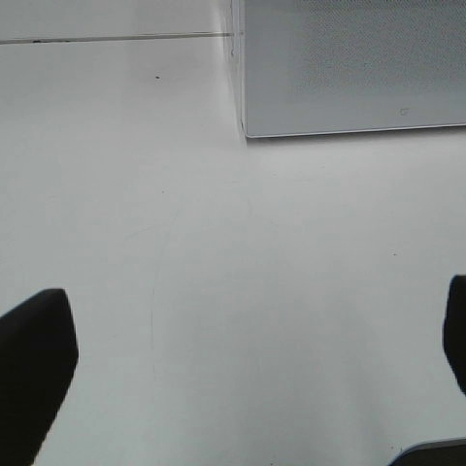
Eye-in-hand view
- To center the microwave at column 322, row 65 on the gripper's axis, what sideways and vertical motion is required? Answer in inches.
- right by 2.5 inches, up by 1.6 inches
- In gripper-forward terms, how far away is the microwave from the tips? Answer in inches.
- ~14.9 inches
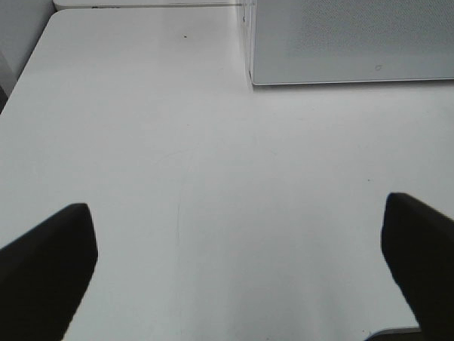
- To center the microwave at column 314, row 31 on the gripper's axis, what sideways and vertical motion is required? Answer in inches.
- right by 4.0 inches, up by 1.5 inches
- In gripper-forward terms, how far away is the microwave from the tips? Answer in inches.
- ~15.6 inches
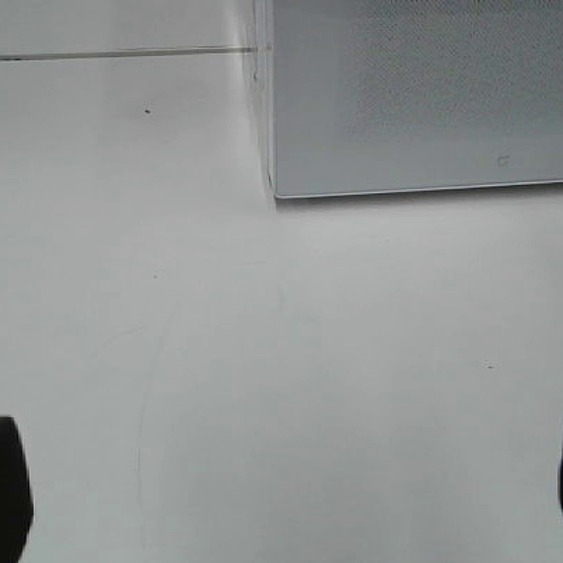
- To center the microwave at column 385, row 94 on the gripper's axis, what sideways and vertical motion is required? Answer in inches.
- right by 2.5 inches, up by 1.6 inches
- In gripper-forward terms, how far away is the microwave from the tips? Answer in inches.
- ~14.9 inches
